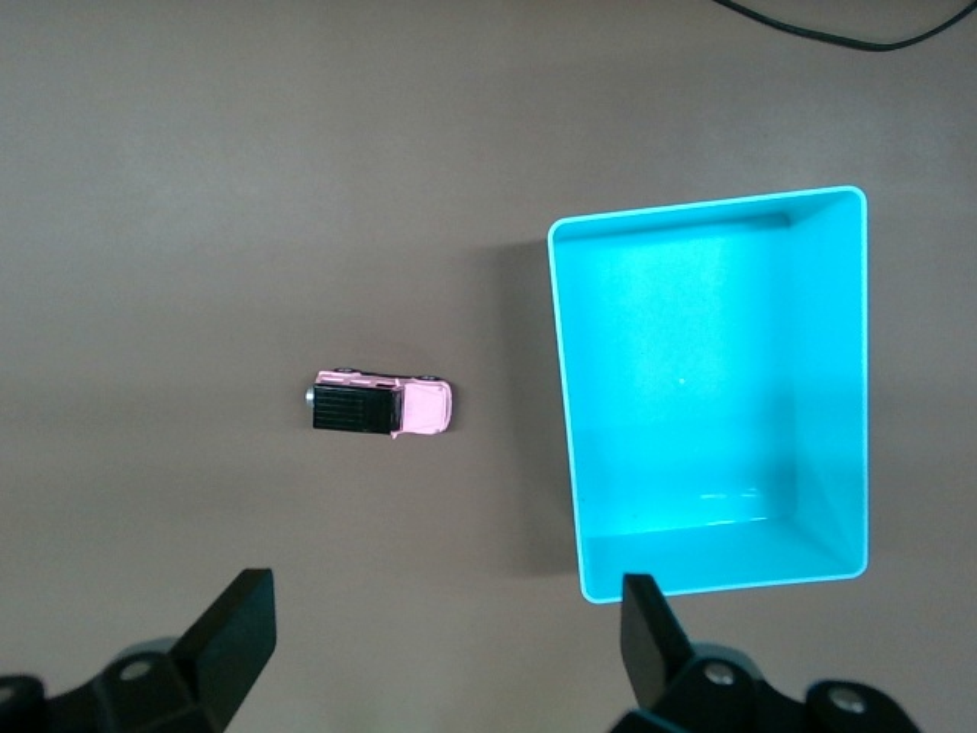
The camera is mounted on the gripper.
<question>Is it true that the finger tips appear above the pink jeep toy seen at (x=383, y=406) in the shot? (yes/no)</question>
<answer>No.</answer>
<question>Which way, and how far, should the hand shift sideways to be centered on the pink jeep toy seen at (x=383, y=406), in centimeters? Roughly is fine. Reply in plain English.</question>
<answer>The lateral shift required before the jaws line up with the pink jeep toy seen at (x=383, y=406) is 8 centimeters to the left.</answer>
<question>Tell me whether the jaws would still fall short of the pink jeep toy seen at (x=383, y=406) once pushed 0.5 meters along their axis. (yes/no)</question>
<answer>No</answer>
